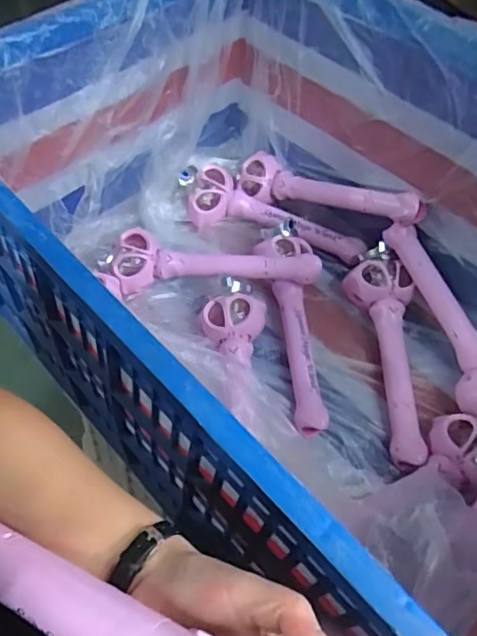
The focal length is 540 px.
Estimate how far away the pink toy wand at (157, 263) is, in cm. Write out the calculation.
Endpoints: (95, 274), (318, 257)
Actual span ~ 36.9 cm
Span in the image = sqrt((318 - 95)**2 + (274 - 257)**2) = 224 px
Depth = focal length * actual span / span in the image = 540 * 36.9 / 224 = 89.0 cm
